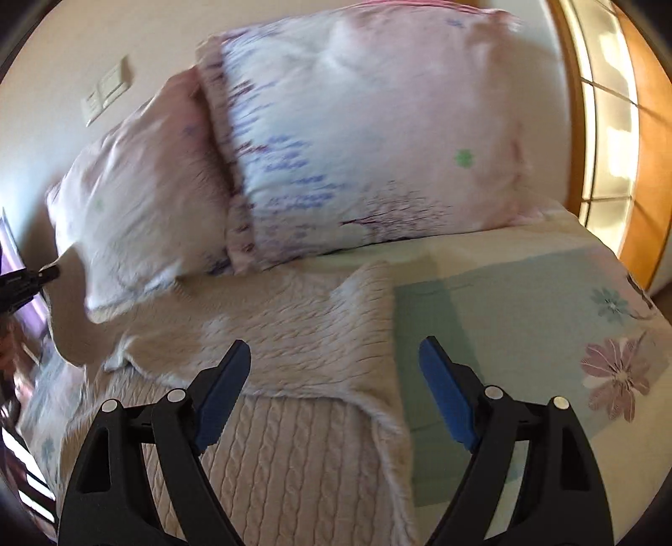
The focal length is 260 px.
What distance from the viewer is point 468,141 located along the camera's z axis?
276 mm

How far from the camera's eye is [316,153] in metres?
0.312

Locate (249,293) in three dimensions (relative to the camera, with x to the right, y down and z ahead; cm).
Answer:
(-12.0, 2.4, 33.9)

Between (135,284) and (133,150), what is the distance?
10.35 inches

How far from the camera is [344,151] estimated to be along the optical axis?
302 mm

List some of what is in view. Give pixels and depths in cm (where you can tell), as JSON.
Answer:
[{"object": "wall switch", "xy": [105, 92]}, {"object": "orange-framed window", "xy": [608, 125]}, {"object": "cream cable-knit sweater", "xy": [293, 378]}, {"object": "flowered bedsheet", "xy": [524, 315], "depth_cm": 21.3}]

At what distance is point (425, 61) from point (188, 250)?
449 mm

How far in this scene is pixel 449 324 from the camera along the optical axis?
0.765 feet

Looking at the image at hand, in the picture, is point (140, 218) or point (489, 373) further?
point (140, 218)

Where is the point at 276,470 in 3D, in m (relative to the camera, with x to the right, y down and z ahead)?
(-0.045, 0.147, 0.151)

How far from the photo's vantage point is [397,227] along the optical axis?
0.348 metres

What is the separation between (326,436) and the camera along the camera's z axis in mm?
172

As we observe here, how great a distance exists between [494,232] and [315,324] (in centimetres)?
28.3

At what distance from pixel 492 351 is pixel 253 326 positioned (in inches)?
9.89

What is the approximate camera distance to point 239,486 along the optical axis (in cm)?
13.8

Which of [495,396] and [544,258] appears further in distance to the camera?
[544,258]

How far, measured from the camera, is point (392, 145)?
28.6 centimetres
